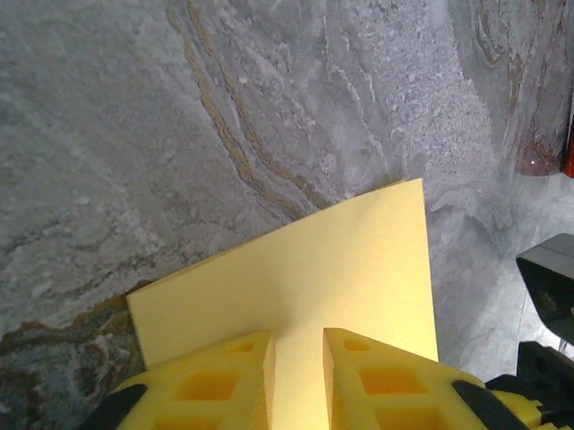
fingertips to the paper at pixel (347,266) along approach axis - 2.5cm
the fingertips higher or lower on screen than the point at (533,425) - higher
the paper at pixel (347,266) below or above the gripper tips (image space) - above
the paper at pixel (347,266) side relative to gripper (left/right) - right
